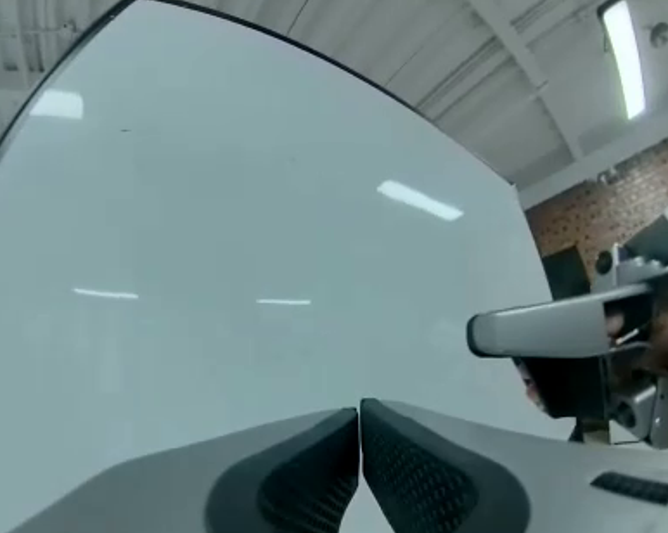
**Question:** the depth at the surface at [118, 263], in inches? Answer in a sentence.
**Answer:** Looking through the camera, the surface at [118, 263] is about 6.3 in away.

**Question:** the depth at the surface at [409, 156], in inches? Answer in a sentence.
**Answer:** Looking through the camera, the surface at [409, 156] is about 17.3 in away.

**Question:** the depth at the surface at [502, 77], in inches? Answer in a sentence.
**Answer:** Looking through the camera, the surface at [502, 77] is about 56.7 in away.

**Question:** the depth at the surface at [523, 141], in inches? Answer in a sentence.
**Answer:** Looking through the camera, the surface at [523, 141] is about 78.4 in away.

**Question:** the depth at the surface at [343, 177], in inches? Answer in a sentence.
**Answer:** Looking through the camera, the surface at [343, 177] is about 12.5 in away.

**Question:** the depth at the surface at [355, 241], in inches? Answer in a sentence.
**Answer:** Looking through the camera, the surface at [355, 241] is about 11.4 in away.

